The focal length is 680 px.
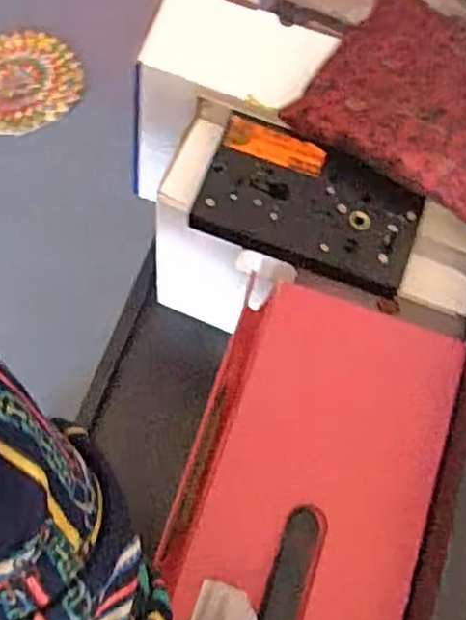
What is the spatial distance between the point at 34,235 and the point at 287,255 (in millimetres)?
1014

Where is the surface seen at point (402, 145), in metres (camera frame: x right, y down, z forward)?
(0.131, -0.127, 0.531)

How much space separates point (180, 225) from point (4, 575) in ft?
1.745

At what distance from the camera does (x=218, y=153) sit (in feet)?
1.831

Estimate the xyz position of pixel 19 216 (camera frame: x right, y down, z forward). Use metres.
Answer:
(-0.463, -0.203, 1.484)

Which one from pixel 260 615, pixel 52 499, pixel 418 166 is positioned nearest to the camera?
pixel 52 499

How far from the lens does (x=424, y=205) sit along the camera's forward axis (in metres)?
0.548

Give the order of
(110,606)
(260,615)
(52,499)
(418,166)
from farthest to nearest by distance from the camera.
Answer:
(418,166), (260,615), (110,606), (52,499)

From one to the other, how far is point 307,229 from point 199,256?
9.14 inches

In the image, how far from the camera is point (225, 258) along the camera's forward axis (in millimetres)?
748

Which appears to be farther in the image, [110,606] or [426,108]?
[426,108]

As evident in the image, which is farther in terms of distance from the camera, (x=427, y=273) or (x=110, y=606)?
(x=427, y=273)

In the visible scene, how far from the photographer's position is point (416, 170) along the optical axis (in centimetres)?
53.1

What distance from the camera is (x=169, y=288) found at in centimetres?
76.1

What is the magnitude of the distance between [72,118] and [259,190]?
1.161 metres

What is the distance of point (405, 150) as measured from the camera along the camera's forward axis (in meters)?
0.531

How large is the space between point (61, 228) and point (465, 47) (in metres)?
1.031

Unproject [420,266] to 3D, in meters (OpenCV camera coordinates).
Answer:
(0.154, -0.035, 0.558)

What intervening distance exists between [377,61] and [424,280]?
0.599 feet

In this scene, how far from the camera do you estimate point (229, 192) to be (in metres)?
0.546

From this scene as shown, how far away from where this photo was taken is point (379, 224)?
0.545m

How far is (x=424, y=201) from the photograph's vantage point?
1.795 feet
